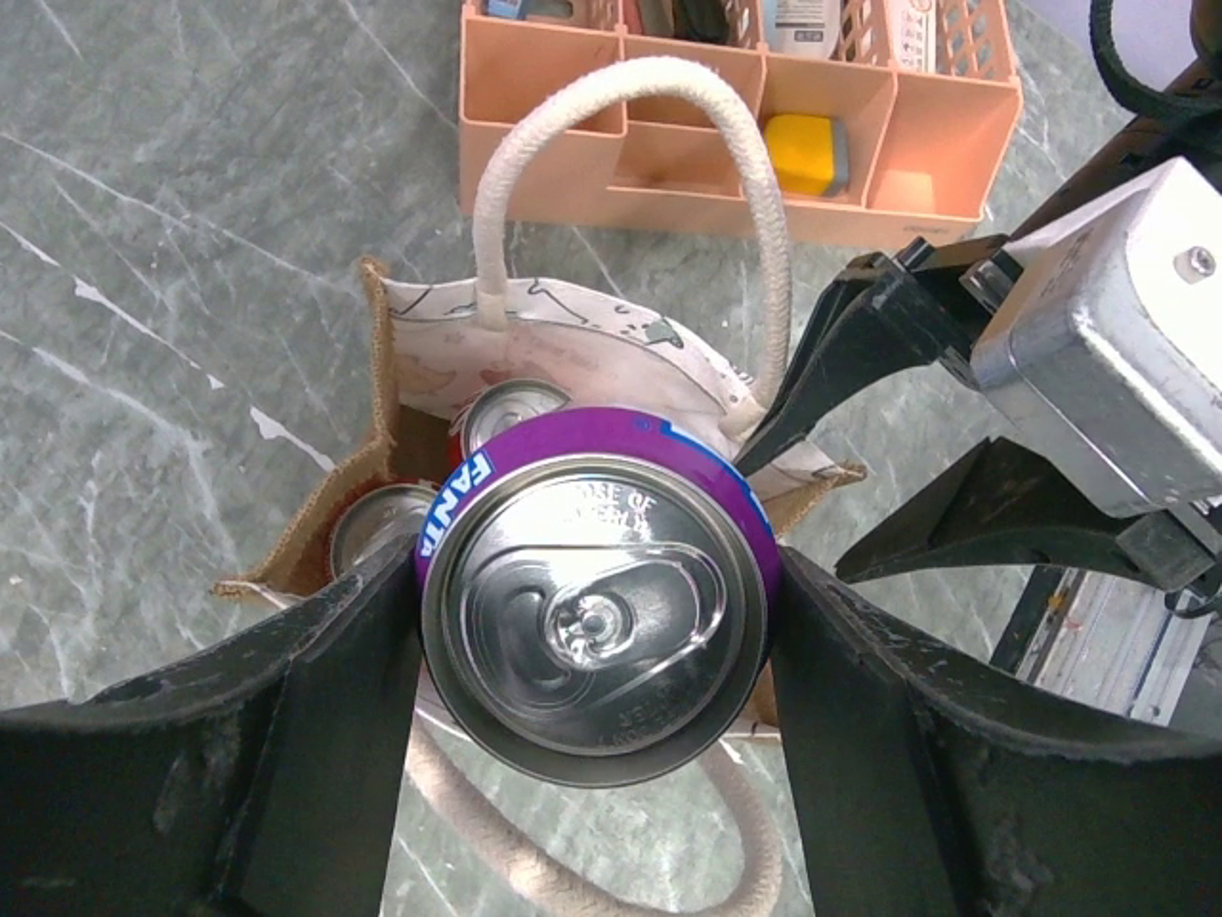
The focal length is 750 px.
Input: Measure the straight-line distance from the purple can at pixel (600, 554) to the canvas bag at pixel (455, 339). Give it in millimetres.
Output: about 215 mm
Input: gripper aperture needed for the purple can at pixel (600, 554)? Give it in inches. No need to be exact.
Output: about 2 in
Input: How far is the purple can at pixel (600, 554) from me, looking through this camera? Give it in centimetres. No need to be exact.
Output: about 12 cm
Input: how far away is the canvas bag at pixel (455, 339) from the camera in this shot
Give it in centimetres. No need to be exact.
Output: about 31 cm
